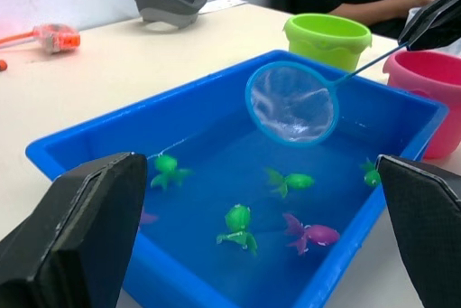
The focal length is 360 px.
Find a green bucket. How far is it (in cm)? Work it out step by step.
Pixel: (328, 39)
Opposite edges: (286, 24), (363, 50)
Apparent size = √((363 - 286)² + (50 - 24)²) = 81 px
Actual size ≈ 11.0 cm
Distance from the camera = focal length · actual size / apparent size = 360 · 11.0 / 81 = 48.9 cm
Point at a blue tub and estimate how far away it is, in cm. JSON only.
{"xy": [234, 305], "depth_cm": 14.2}
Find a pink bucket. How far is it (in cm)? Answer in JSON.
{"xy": [453, 86], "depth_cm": 32.7}
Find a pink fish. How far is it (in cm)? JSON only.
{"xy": [320, 235], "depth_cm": 26.2}
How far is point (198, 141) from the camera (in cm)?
34.7
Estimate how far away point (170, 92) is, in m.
0.313
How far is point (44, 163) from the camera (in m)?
0.220
